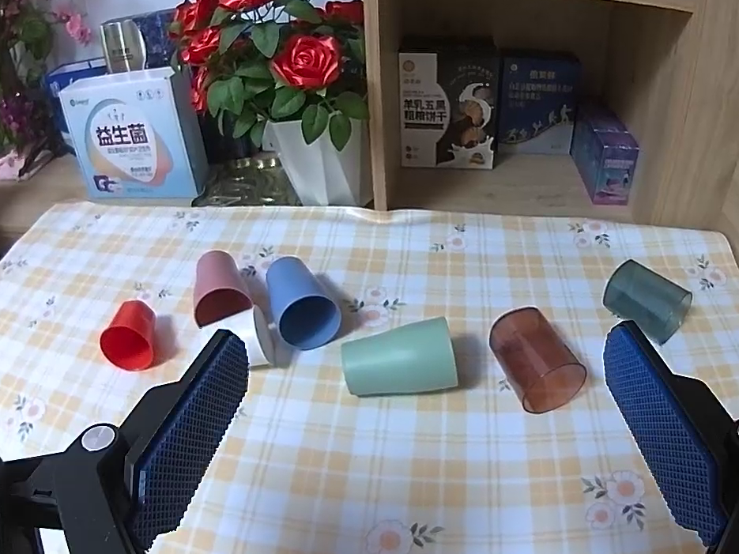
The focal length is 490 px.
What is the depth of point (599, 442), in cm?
41.0
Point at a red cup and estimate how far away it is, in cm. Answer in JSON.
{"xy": [128, 333], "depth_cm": 49.0}
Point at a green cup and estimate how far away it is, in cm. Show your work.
Pixel: (402, 358)
Edge pixels: (342, 372), (454, 351)
Span in pixels = √((454 - 342)² + (372 - 351)²) = 114 px
Real span ≈ 10.7 cm
Depth = focal length · real span / span in pixels = 490 · 10.7 / 114 = 46.0 cm
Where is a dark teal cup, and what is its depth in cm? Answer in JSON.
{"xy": [647, 297], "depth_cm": 50.8}
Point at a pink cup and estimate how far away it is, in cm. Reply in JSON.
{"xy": [220, 285], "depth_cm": 49.5}
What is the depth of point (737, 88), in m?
0.578
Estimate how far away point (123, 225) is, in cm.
71.9
